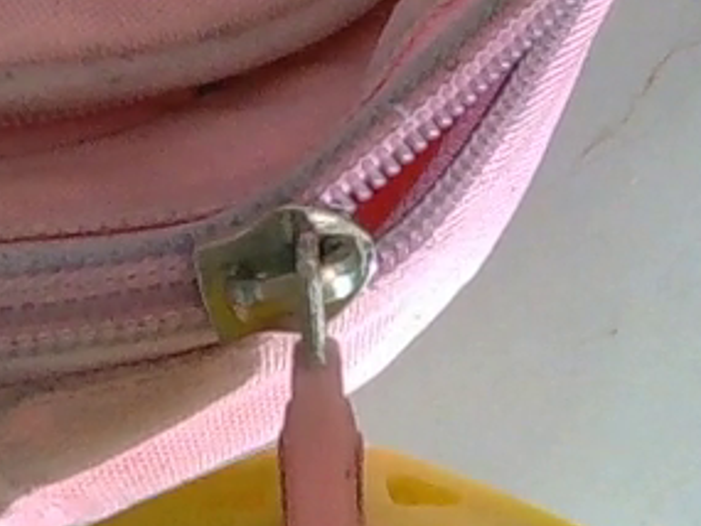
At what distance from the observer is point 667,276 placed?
206mm

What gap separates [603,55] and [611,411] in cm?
7.4

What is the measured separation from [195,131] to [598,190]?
9.2 centimetres

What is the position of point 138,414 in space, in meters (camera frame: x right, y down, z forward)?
(-0.024, 0.017, 0.114)

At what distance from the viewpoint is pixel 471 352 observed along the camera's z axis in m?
0.19

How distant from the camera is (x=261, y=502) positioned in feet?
0.28

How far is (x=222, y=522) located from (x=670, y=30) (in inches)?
6.71

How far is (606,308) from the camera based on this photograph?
20.1 centimetres

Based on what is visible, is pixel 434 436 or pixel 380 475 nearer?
pixel 380 475

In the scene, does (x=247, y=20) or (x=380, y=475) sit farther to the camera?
(x=247, y=20)

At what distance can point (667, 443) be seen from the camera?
203 millimetres

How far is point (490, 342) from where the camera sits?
7.63 inches

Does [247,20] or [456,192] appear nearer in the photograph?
[456,192]

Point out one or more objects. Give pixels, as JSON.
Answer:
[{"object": "little metal slider", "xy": [286, 269]}]

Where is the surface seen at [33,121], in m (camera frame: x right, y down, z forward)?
(-0.051, -0.023, 0.152)

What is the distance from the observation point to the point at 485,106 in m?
0.12

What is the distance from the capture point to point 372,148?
110 millimetres

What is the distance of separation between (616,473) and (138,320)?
0.399 ft
